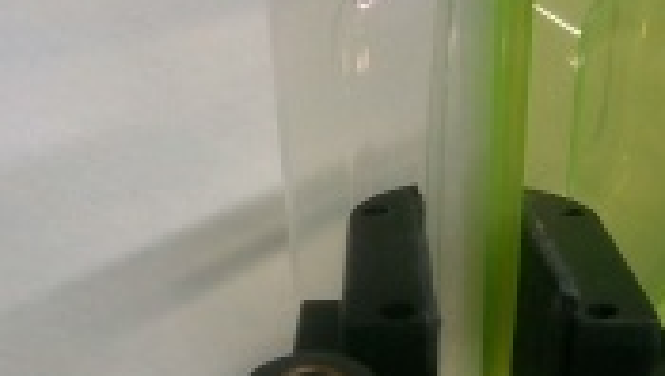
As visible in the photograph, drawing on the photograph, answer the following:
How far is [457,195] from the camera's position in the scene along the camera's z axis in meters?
0.099

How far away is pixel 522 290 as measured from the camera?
9.8cm

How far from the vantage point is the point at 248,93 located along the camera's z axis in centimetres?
20.6

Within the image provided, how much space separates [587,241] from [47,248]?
0.105 m

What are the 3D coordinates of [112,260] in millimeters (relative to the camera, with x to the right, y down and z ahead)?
(-43, 15, 165)

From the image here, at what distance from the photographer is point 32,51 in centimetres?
17.8

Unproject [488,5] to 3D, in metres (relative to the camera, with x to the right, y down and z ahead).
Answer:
(0.017, -0.020, 0.092)

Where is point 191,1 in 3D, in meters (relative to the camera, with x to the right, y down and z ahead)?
(-0.033, -0.044, 0.209)

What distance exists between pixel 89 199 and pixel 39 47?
0.115 ft

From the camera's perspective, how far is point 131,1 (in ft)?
0.652

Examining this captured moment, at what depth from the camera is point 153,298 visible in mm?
166

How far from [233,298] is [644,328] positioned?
112mm

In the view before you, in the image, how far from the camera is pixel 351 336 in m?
0.080

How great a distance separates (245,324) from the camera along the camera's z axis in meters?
0.175

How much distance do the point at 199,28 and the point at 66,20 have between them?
0.106ft

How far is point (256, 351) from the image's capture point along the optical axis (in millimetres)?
173

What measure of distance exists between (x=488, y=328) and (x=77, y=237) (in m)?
0.094
